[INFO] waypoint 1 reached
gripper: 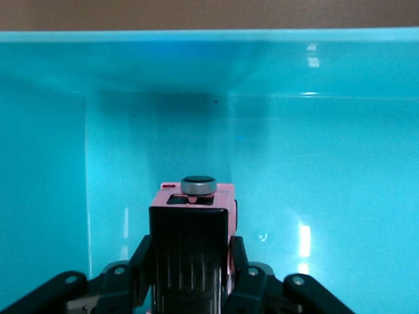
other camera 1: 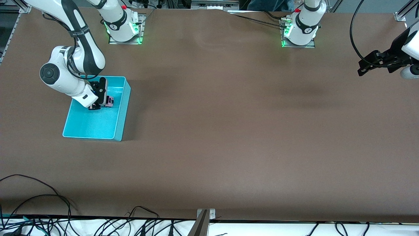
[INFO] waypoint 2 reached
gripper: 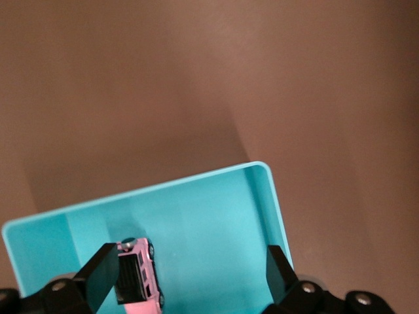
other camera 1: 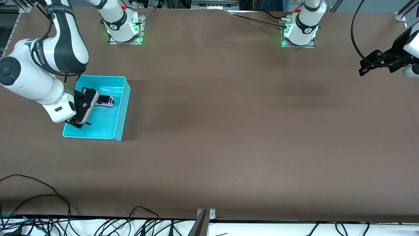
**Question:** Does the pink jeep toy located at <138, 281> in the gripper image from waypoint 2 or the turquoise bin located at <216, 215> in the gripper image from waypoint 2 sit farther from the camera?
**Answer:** the turquoise bin

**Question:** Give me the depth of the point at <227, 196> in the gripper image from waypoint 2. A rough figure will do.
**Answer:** approximately 367 millimeters

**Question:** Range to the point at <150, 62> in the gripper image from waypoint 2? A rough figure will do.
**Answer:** approximately 359 millimeters

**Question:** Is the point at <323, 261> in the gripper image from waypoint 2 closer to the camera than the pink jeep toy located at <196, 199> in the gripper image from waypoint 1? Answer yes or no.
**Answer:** no

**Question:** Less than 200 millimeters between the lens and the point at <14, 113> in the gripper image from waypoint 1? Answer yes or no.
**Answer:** yes

